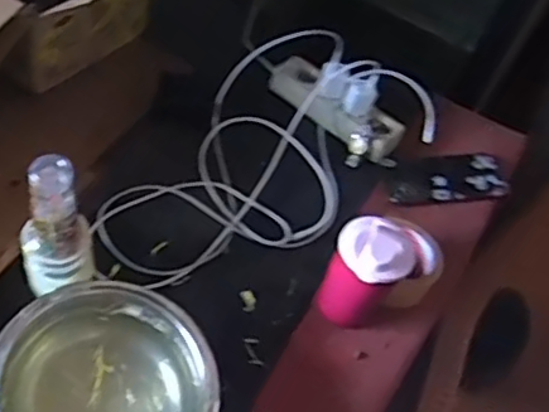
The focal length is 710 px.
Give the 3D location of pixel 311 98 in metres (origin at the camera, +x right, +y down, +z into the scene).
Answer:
(0.048, -0.149, 0.997)

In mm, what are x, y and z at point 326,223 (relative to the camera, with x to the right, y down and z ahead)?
(62, 21, 916)

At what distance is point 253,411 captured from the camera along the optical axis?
31.10 inches

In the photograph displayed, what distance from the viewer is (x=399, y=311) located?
2.938ft

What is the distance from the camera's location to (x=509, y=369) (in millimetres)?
1311

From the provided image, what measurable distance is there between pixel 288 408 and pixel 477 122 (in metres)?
0.522

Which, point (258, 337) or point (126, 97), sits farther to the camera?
point (126, 97)

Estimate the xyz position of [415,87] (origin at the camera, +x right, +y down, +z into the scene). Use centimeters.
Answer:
(18.1, -15.7, 97.0)

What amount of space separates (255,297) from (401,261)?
19.0 centimetres

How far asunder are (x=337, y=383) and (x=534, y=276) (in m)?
0.539

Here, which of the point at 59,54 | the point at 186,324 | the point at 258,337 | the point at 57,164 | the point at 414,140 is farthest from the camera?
the point at 414,140

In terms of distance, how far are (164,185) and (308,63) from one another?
0.286 m

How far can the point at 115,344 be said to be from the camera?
2.530 feet

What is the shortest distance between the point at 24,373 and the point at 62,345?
0.059 metres

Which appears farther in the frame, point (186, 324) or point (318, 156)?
point (318, 156)

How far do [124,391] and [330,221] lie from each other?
0.336 meters

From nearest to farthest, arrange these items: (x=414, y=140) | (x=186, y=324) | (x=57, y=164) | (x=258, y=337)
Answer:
1. (x=57, y=164)
2. (x=186, y=324)
3. (x=258, y=337)
4. (x=414, y=140)

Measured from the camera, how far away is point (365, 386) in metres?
0.835

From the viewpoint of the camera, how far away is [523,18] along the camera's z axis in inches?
51.82

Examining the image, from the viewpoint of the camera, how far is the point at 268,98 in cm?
108.5

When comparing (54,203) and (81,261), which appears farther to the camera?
(81,261)

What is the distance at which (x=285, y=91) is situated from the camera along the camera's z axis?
107.4cm

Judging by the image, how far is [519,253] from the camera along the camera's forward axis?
1.212 meters
